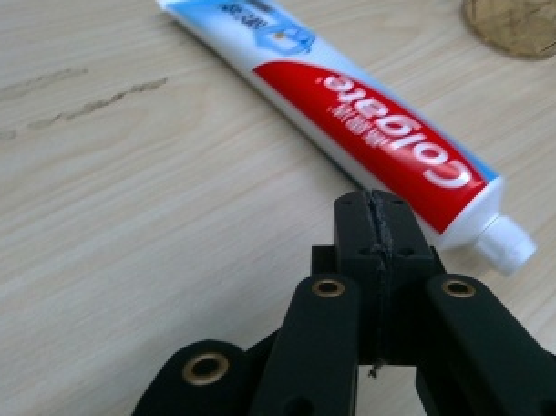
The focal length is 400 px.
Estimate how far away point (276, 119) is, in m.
0.188
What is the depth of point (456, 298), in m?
0.068
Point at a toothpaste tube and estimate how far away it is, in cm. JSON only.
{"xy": [358, 126], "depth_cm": 15.5}
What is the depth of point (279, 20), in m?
0.192
